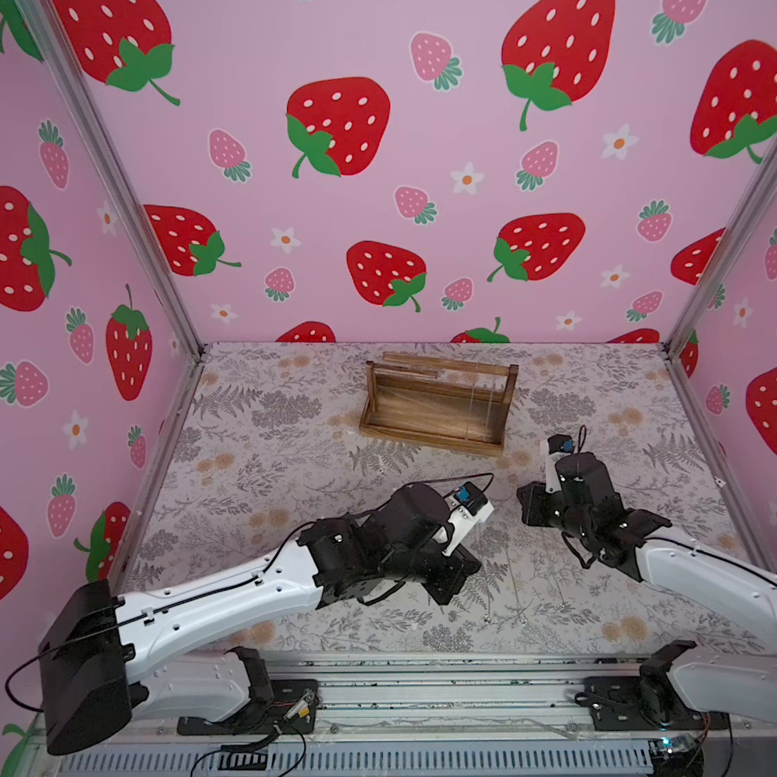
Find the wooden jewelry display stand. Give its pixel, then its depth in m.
(412, 397), 1.134 m
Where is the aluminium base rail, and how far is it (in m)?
(383, 716), 0.753 m
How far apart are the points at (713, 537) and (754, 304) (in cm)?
47.9
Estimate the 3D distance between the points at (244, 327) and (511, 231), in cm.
66.8
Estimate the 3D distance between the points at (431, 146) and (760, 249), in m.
0.67
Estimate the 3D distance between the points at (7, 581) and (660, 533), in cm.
86.5
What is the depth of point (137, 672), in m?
0.42
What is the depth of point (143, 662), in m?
0.42
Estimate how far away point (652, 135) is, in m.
0.91
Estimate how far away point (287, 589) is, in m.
0.49
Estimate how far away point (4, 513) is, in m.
0.69
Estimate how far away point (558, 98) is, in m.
0.85
